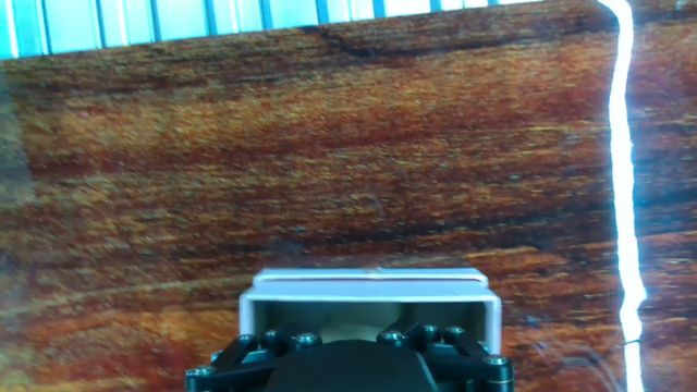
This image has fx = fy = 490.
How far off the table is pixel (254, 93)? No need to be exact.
It's 0 cm up.
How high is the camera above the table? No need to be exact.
The camera is at 36 cm.
